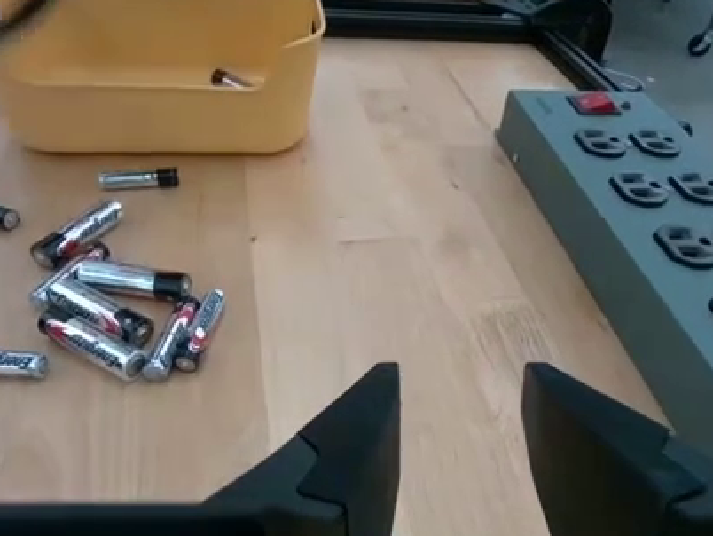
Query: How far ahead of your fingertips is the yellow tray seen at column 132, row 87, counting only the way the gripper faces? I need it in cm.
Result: 24.0 cm
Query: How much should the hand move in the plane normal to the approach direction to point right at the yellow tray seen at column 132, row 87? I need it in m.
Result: left 0.166 m, up 0.047 m
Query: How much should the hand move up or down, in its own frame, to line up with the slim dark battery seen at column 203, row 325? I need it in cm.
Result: down 4.9 cm
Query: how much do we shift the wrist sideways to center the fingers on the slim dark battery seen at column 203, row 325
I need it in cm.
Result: left 10.2 cm
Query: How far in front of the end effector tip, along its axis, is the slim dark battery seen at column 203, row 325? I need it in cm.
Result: 13.5 cm
